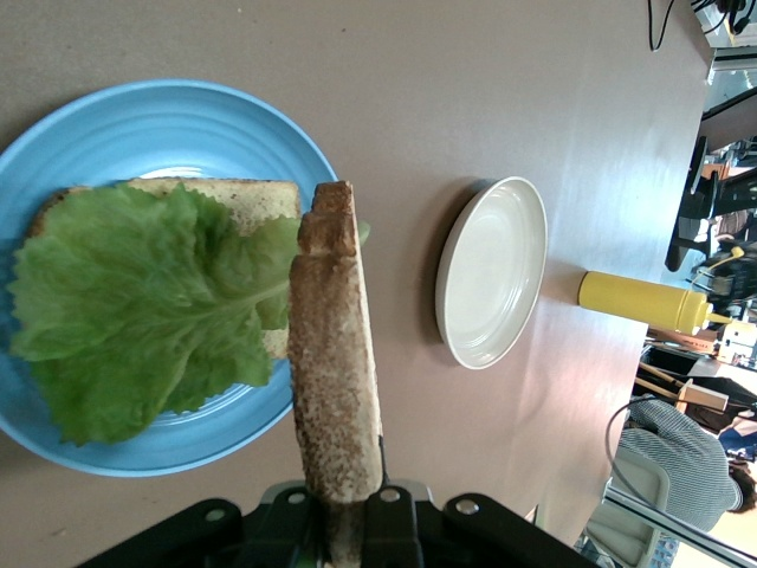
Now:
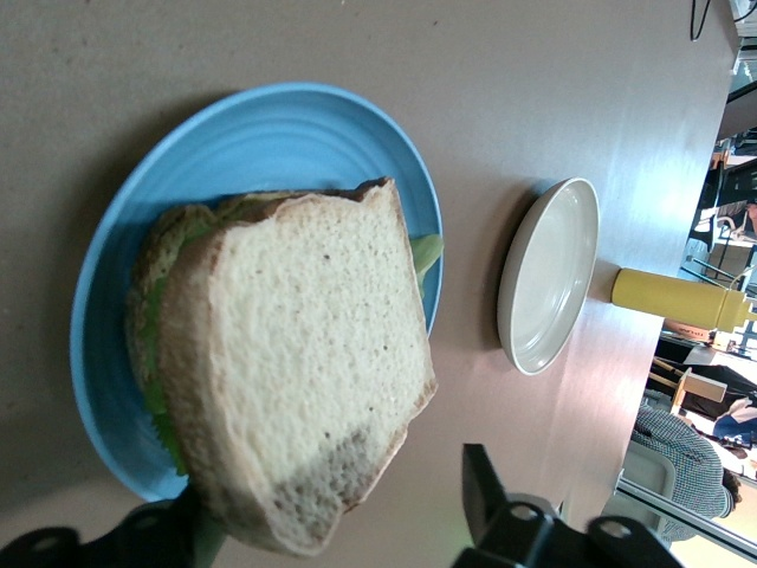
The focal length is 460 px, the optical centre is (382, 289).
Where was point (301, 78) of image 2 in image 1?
[198, 78]
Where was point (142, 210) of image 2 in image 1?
[28, 189]
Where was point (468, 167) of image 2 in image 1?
[393, 165]
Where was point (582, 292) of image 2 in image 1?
[534, 291]
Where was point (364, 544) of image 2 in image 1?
hidden
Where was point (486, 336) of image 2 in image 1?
[427, 331]
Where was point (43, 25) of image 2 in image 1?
out of view
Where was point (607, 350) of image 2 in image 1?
[578, 353]
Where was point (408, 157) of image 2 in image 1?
[308, 151]
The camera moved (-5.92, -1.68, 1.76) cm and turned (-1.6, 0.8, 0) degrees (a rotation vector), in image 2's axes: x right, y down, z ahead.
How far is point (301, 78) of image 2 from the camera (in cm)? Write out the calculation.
In image 1: (198, 78)
Lens distortion: small
Corrected for the turn = (198, 78) rotated by (1.6, -0.8, 0) degrees = (188, 61)
Shift in x = 188 - 301 = -113 px
Pixels from centre = 188 - 382 = -194 px
Depth = (focal length * move right - pixels from centre * move ahead) / shift = (460 * (-5.92) - (-194) * 1.76) / (-113) = (-2723.2 - (-341.44)) / (-113) = -2381.76 / (-113) = 21.1 cm
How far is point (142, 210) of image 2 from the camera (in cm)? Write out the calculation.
In image 1: (28, 189)
Lens distortion: small
Corrected for the turn = (28, 189) rotated by (1.6, -0.8, 0) degrees = (15, 174)
Shift in x = 15 - 142 = -127 px
Pixels from centre = 15 - 382 = -367 px
Depth = (focal length * move right - pixels from centre * move ahead) / shift = (460 * (-5.92) - (-367) * 1.76) / (-127) = (-2723.2 - (-645.92)) / (-127) = -2077.28 / (-127) = 16.4 cm
